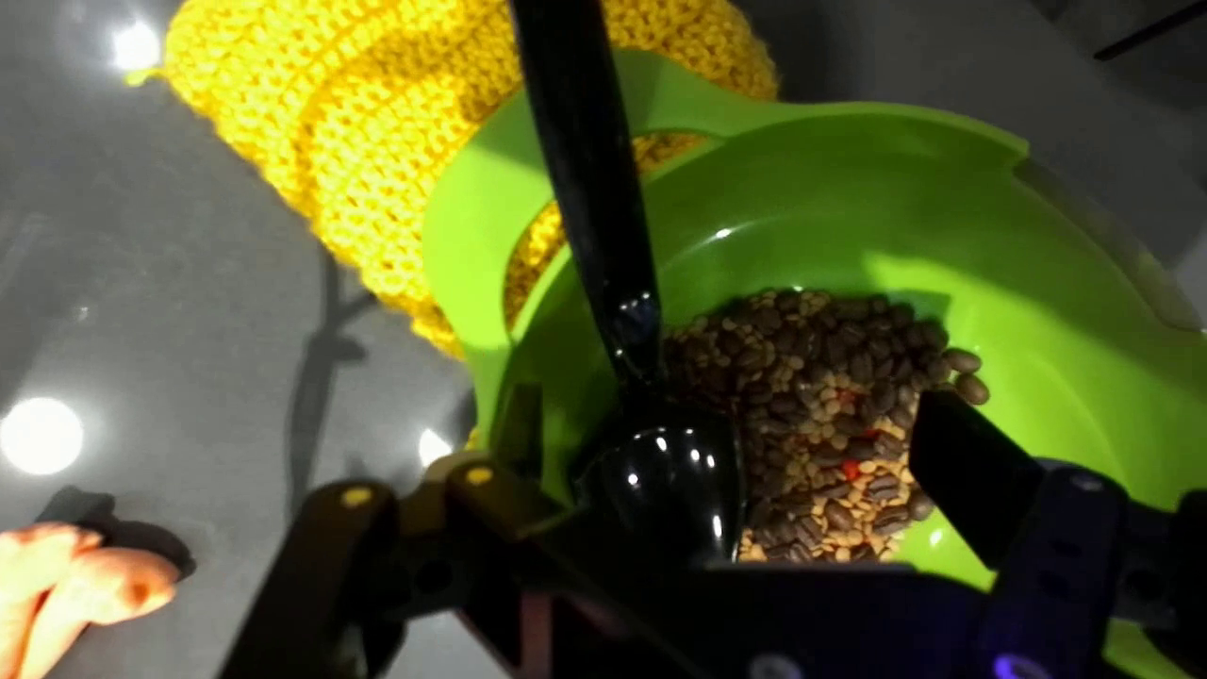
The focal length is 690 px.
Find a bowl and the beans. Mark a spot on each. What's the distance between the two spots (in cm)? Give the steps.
Bowl: at (849, 199), depth ≈ 20.6 cm
Beans: at (853, 362), depth ≈ 23.9 cm
Offset in the image plane ≈ 5.1 cm
Depth offset = 23.9 - 20.6 = 3.3 cm
Straight-line distance = √(offset in the image plane² + depth offset²) = √(5.1² + 3.3²) = 6.1 cm
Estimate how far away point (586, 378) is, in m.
0.214
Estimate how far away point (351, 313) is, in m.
0.270
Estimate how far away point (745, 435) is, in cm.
24.0
